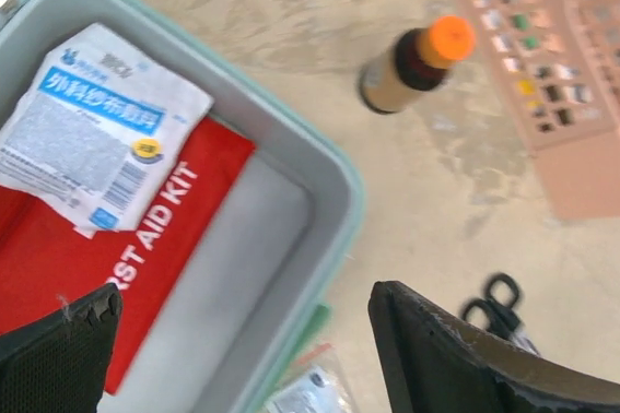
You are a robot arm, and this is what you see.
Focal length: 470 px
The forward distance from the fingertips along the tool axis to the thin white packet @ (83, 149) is 5.4 inches.
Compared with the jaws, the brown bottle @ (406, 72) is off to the right.
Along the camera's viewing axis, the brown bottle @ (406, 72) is 12.4 inches out.
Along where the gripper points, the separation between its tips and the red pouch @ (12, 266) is 3.5 inches.
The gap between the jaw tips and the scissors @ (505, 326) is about 12.6 inches.
